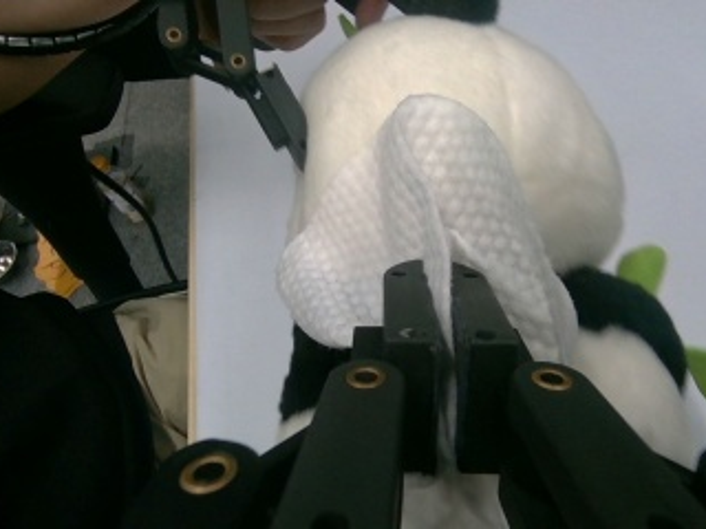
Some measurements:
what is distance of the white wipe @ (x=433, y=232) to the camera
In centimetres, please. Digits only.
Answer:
10.6
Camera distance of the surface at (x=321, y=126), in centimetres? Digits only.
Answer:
17.1
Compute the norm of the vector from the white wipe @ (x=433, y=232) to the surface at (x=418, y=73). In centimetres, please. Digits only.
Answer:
7.4
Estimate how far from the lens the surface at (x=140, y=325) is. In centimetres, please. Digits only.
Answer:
40.5
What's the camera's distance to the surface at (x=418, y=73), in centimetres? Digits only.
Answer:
15.5
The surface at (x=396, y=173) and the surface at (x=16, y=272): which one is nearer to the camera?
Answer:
surface at (x=396, y=173)
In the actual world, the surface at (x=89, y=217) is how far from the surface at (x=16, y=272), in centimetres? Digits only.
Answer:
93.2
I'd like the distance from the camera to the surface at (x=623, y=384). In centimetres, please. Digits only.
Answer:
9.2
